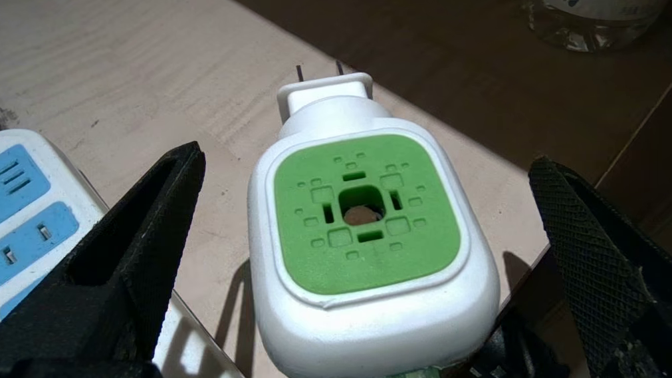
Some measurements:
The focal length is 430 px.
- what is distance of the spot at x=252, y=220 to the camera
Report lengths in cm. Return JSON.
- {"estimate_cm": 9.6}
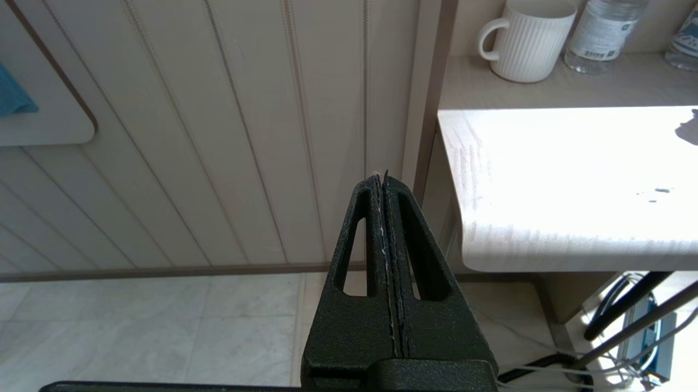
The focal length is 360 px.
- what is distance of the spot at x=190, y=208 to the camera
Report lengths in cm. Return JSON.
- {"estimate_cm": 87.6}
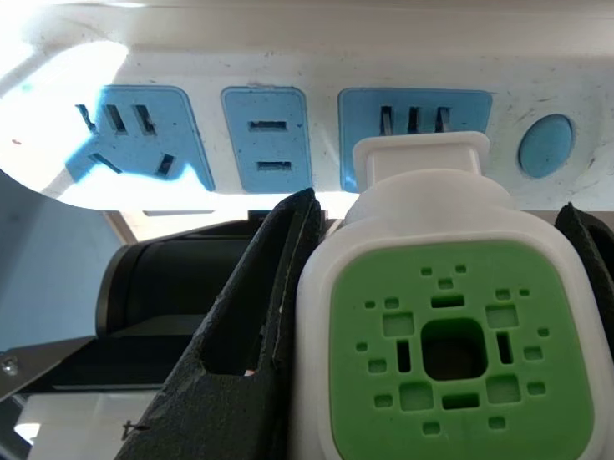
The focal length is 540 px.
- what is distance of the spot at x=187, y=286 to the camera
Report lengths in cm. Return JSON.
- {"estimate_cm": 41.6}
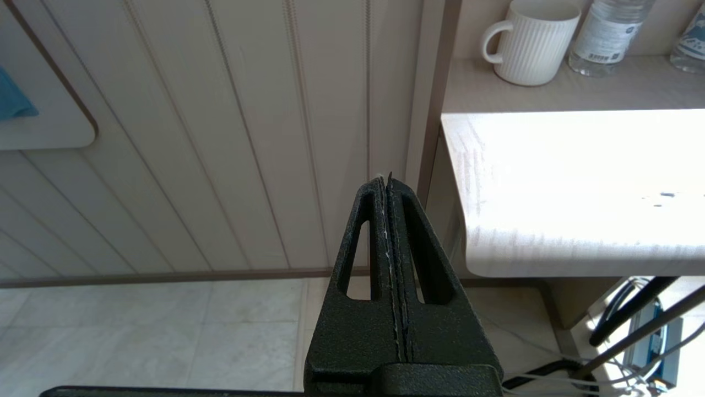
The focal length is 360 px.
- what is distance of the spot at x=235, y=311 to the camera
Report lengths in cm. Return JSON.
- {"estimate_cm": 105.5}
